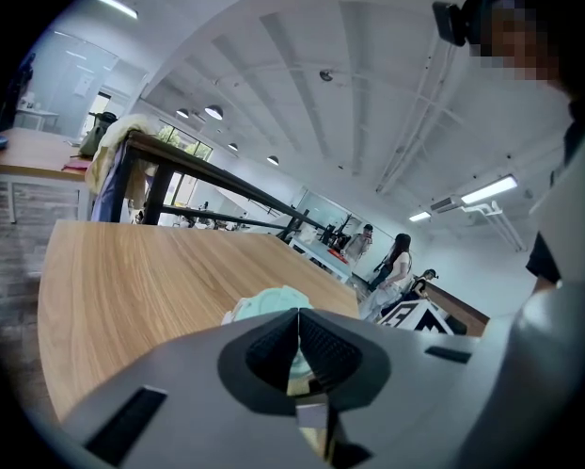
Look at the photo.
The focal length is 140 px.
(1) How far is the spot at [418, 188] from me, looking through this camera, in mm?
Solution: 3117 mm
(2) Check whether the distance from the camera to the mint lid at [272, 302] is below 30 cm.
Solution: yes
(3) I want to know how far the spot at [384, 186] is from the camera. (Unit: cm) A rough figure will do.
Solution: 400 cm
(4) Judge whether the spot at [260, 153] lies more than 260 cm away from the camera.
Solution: yes
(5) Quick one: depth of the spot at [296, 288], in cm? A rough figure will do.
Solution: 57 cm
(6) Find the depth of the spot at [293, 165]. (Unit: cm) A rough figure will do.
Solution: 597 cm
